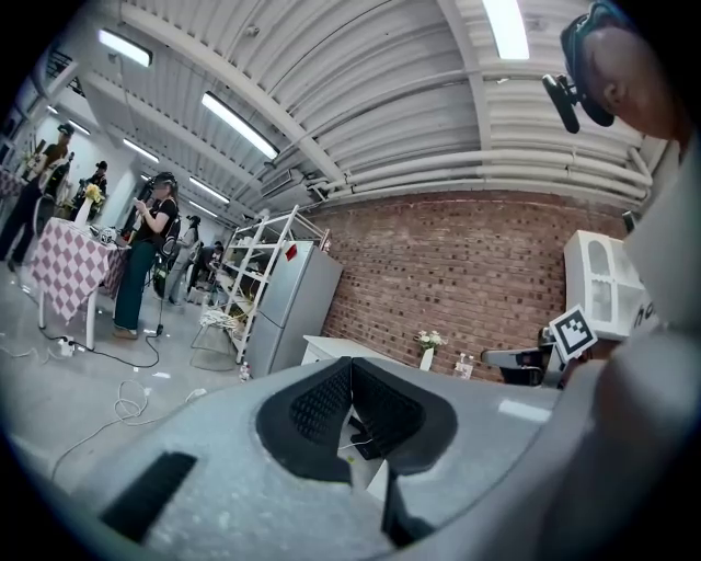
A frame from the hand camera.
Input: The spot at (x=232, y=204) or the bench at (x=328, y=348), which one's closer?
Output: bench at (x=328, y=348)
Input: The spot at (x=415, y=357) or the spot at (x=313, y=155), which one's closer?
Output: spot at (x=415, y=357)
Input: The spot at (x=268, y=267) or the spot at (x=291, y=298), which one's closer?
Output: spot at (x=291, y=298)
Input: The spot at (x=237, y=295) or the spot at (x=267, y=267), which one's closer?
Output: spot at (x=267, y=267)
